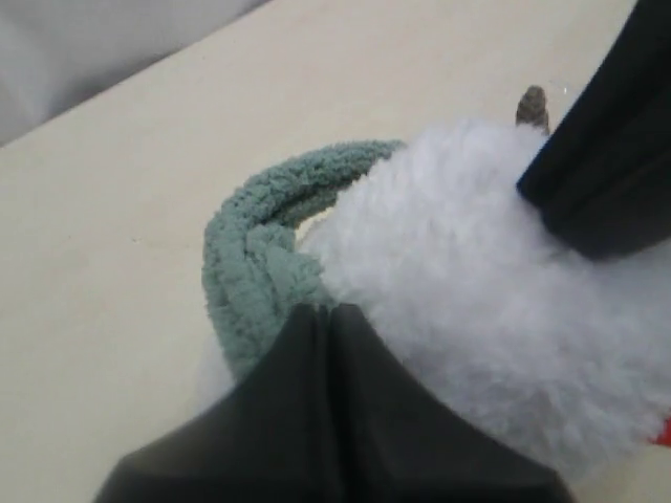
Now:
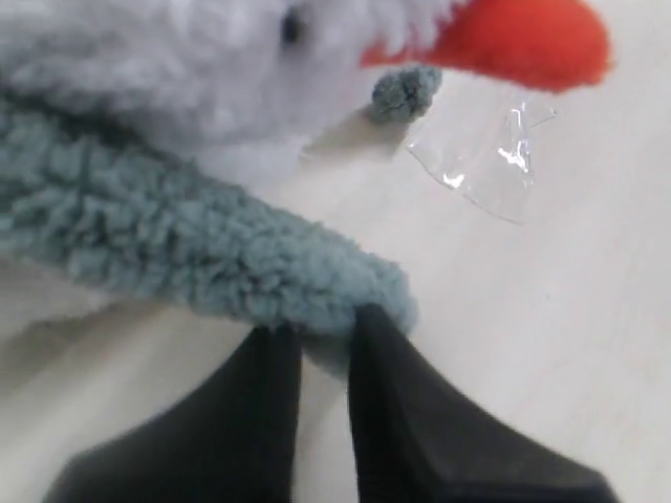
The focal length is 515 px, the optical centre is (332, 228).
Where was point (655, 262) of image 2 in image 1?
out of view
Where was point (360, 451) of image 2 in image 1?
on the gripper
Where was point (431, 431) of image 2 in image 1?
on the gripper
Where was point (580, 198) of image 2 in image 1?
out of view
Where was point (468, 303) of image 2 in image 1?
out of view
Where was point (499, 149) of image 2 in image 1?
out of view
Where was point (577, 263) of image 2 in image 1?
out of view
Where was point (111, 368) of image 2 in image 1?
out of view
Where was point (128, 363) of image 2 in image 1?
out of view
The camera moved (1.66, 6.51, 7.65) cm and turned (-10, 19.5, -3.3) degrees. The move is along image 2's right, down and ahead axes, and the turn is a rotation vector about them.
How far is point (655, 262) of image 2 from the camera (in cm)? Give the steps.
In image 1: out of view, so can't triangulate
Estimated depth ≈ 24.2 cm
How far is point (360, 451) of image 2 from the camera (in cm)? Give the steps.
In image 1: it moves with the camera, so can't triangulate
Estimated depth ≈ 10.2 cm
